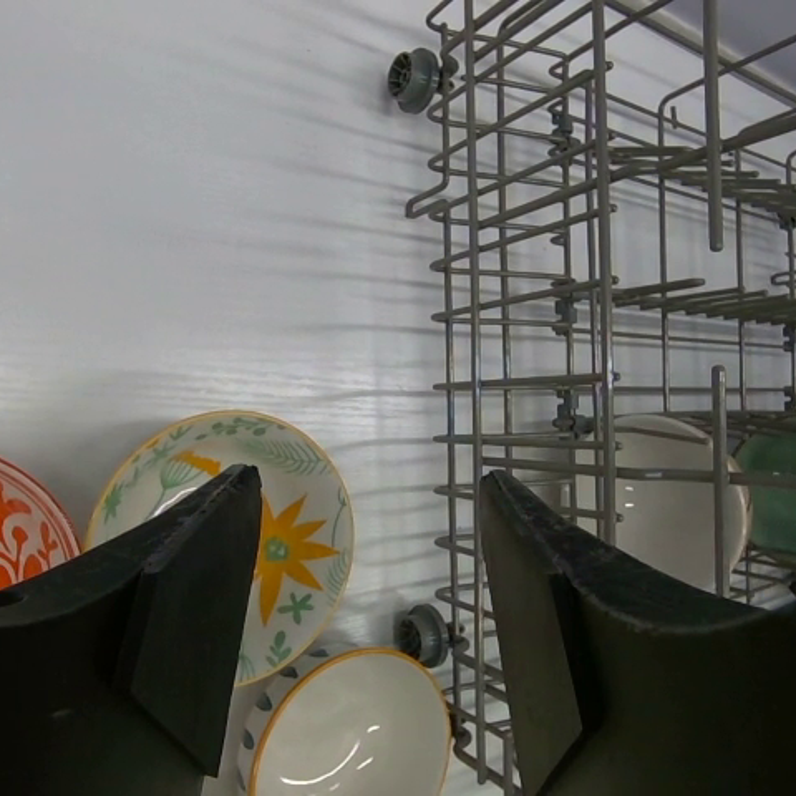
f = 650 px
**Question:** fingertips—the white orange-rimmed bowl seen at (350, 720) distance? I need it in cm. Answer in a sentence.
**Answer:** The white orange-rimmed bowl seen at (350, 720) sits 25.3 cm from the gripper's fingertips.

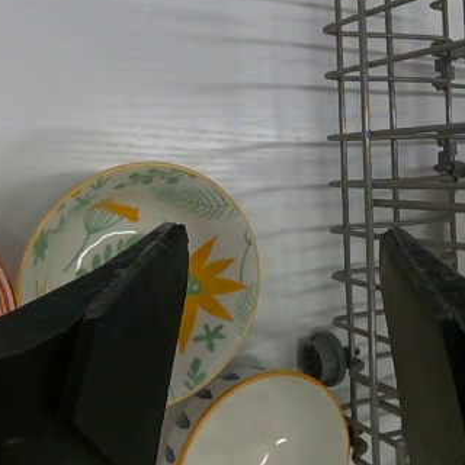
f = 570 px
**Question:** fingertips—the white bowl seen at (256, 443) distance? I need it in cm. Answer in a sentence.
**Answer:** The white bowl seen at (256, 443) sits 24.9 cm from the gripper's fingertips.

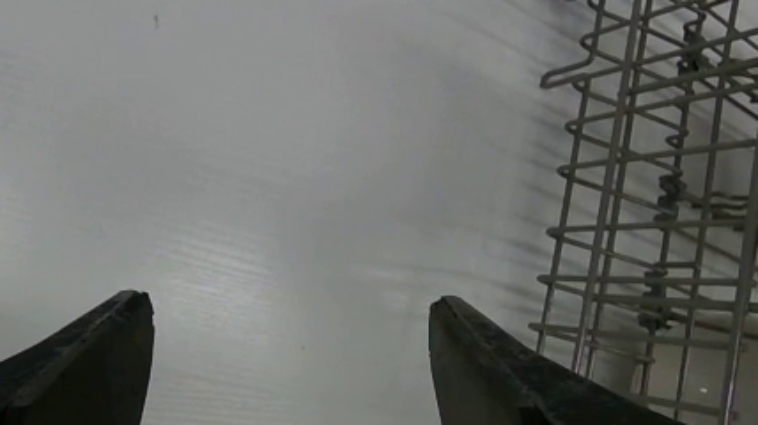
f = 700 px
**Question:** fingertips—the rack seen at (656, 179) distance? I need it in cm. Answer in a sentence.
**Answer:** The rack sits 42.5 cm from the gripper's fingertips.

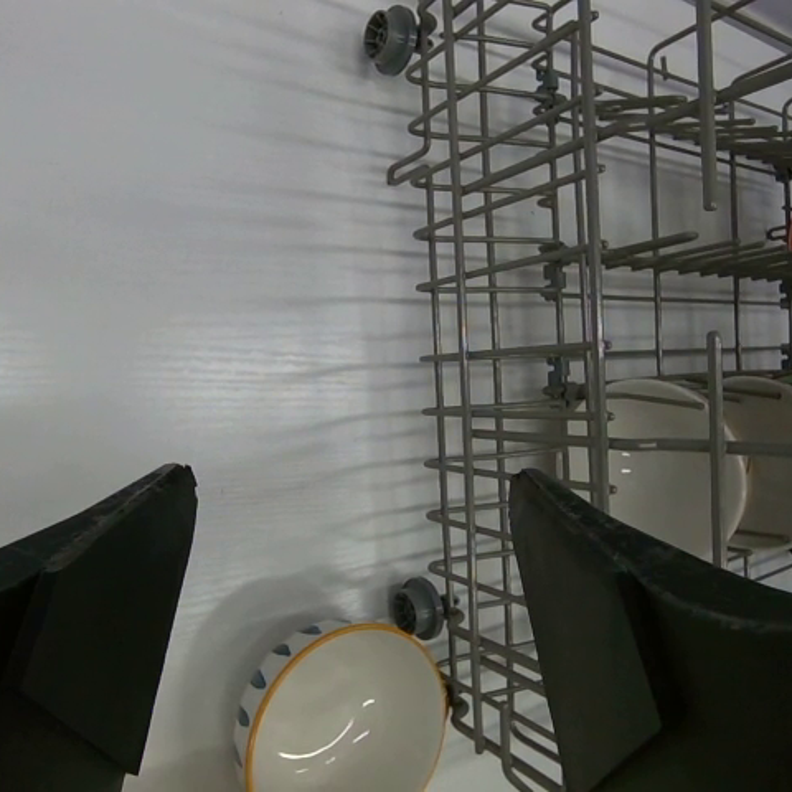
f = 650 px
**Question:** fingertips—the bowl seen at (344, 710) distance? I need it in cm. Answer in a sentence.
**Answer:** The bowl seen at (344, 710) sits 24.5 cm from the gripper's fingertips.

